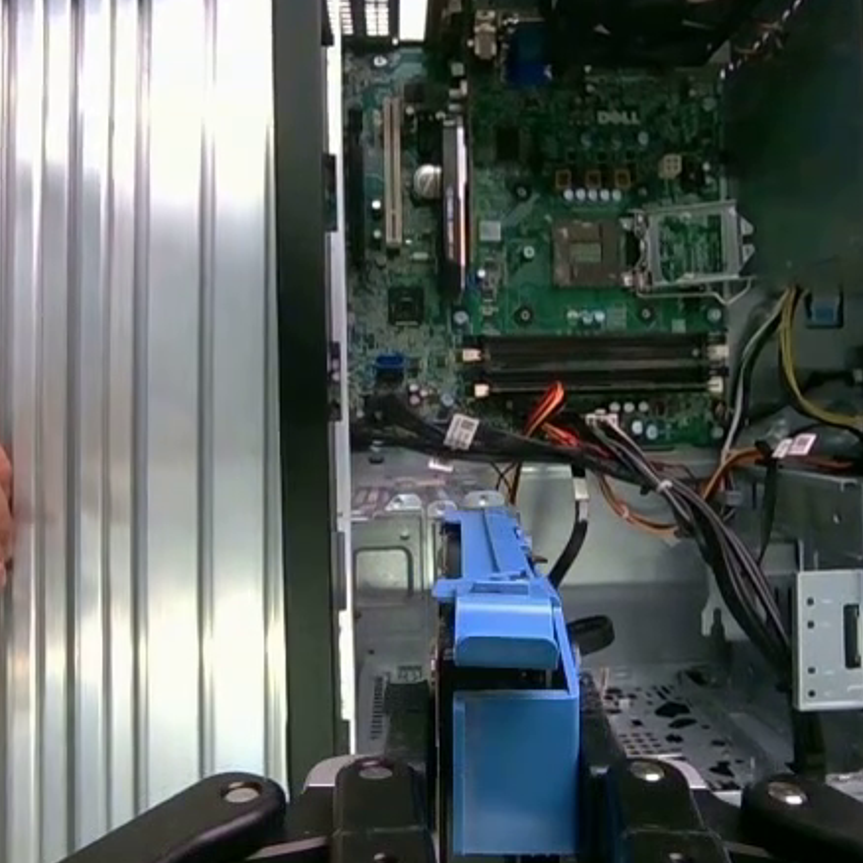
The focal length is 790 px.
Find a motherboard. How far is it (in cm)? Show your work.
Pixel: (542, 237)
Endpoints: (521, 417), (549, 79)
Apparent size = √((549 − 521)² + (417 − 79)²) = 339 px
Physical size ≈ 20.6 cm
Depth = focal length × physical size / apparent size = 790 × 20.6 / 339 = 48.0 cm
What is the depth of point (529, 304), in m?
0.473
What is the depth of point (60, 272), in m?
0.468
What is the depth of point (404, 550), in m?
0.479
